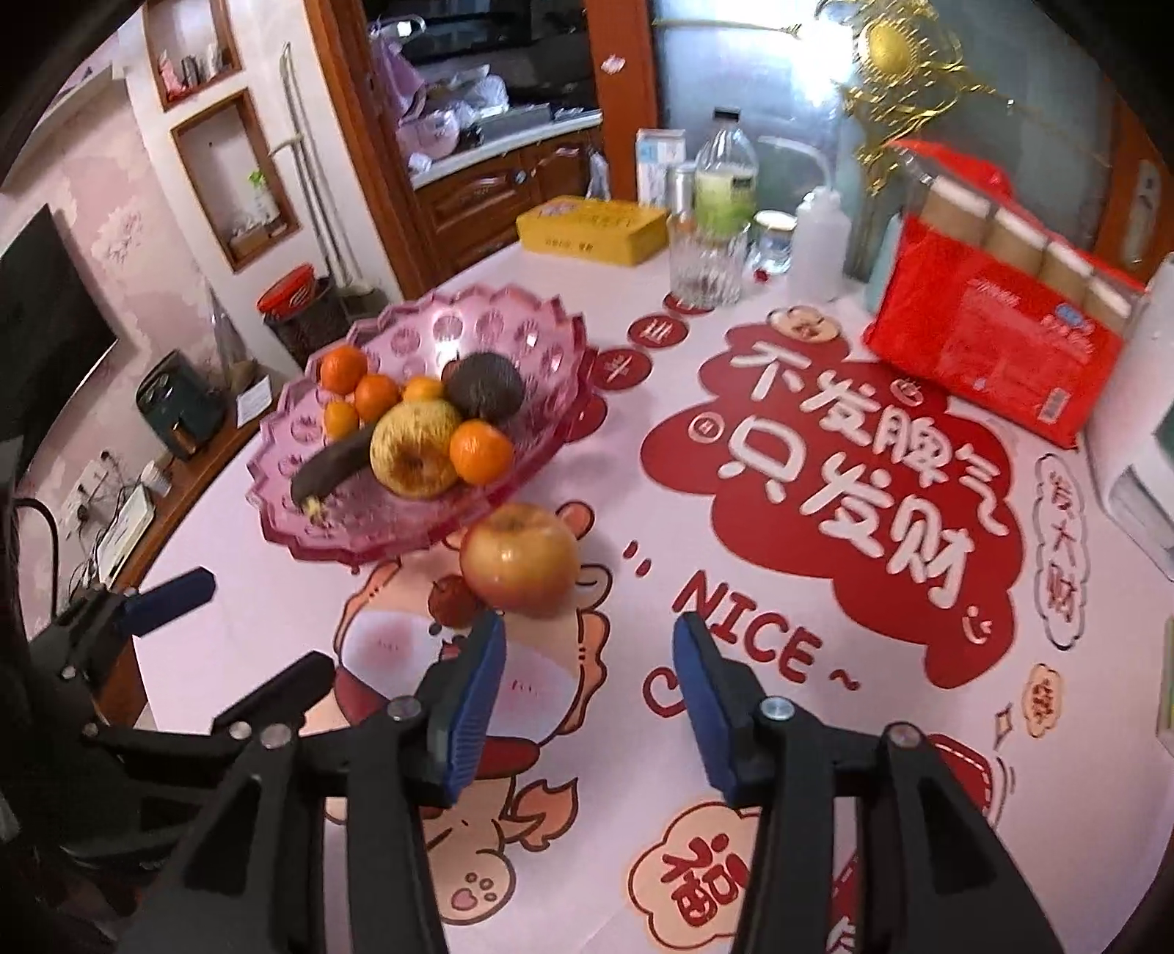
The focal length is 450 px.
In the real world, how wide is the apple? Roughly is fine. ~0.06 meters
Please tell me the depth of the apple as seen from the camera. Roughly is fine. ~0.22 meters
